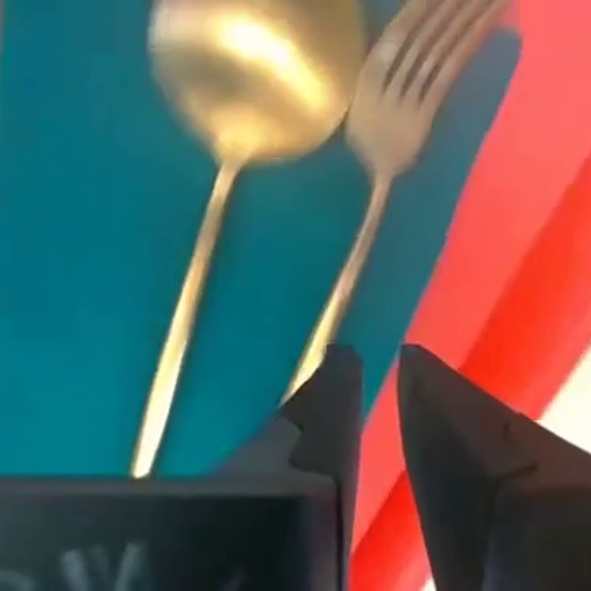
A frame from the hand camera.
depth from camera for the gold spoon at 255,58
Roughly is fine. Answer in a sentence. The camera is separated from the gold spoon at 255,58 by 14 cm.
Which ways, and how much each, should the gripper shift so its fingertips land on the gold utensil at 427,46? Roughly is fine. Answer in a sentence. The gripper-frame move from the fingertips to the gold utensil at 427,46 is 2 cm to the right, 7 cm up and 6 cm forward.
what's the side-to-side gap from the fingers to the gold spoon at 255,58
Roughly is fine. Answer in a sentence. The lateral move that lines the hand up with the gold spoon at 255,58 is 3 cm to the left.
